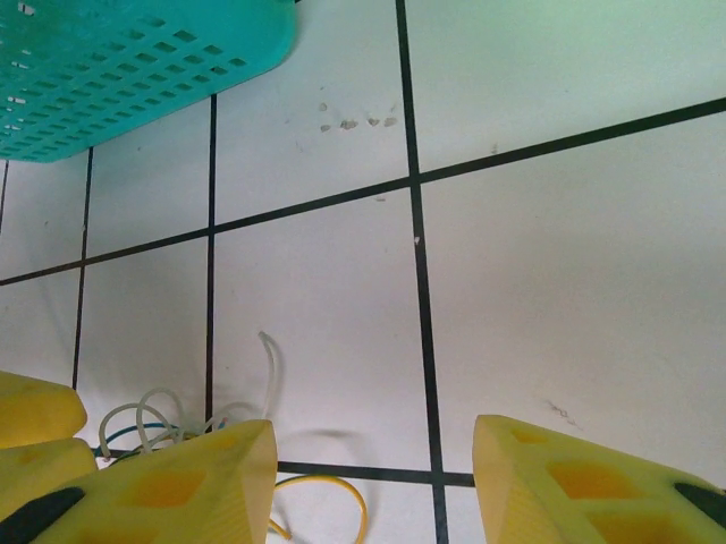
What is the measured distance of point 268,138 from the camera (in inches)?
7.73

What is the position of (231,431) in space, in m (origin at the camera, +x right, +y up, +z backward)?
(-0.024, -0.029, -0.083)

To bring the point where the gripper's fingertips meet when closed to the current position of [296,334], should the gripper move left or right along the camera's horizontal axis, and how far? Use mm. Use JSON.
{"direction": "left", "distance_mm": 28}

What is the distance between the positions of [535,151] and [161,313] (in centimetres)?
17.6

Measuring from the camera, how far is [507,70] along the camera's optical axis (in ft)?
0.490

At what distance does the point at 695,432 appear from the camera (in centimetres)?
11.2

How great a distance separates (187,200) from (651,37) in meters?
0.193

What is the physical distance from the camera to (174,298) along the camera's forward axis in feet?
0.689

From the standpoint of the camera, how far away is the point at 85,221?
0.255m

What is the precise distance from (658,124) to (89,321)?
266 mm

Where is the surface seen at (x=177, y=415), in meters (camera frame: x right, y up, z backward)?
(-0.082, -0.062, -0.198)

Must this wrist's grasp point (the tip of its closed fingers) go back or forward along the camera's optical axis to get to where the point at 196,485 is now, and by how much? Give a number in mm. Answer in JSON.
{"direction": "back", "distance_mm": 25}

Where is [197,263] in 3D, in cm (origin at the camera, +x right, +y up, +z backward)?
(-7.6, 0.6, -20.6)

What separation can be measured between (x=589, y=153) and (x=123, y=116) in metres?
0.209

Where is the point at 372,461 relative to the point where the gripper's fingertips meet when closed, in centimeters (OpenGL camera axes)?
(0.1, -2.9, -5.9)

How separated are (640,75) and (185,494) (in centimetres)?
15.5

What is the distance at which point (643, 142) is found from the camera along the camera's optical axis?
127 millimetres

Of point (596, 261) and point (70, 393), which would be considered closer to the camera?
point (596, 261)

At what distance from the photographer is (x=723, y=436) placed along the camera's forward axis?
0.360ft

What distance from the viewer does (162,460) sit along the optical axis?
7.2 cm

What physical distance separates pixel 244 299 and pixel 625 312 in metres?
0.140

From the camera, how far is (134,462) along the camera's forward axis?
2.83 inches

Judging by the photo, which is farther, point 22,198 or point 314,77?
point 22,198

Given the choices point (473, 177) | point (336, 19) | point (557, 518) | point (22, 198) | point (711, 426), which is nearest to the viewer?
point (557, 518)

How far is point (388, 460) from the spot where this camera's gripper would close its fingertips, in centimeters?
6.3

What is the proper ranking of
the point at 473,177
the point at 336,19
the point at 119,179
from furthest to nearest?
the point at 119,179 → the point at 336,19 → the point at 473,177
